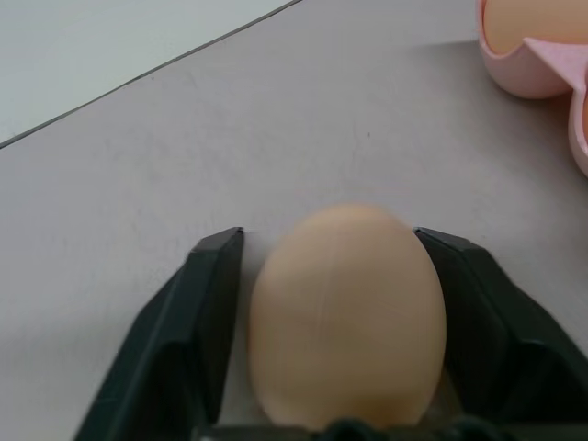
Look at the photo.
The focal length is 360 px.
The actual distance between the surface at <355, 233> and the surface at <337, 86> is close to 7.6 centimeters.
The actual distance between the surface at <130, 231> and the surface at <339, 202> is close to 6.2 centimeters.
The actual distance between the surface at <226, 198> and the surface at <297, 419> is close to 6.5 centimeters.
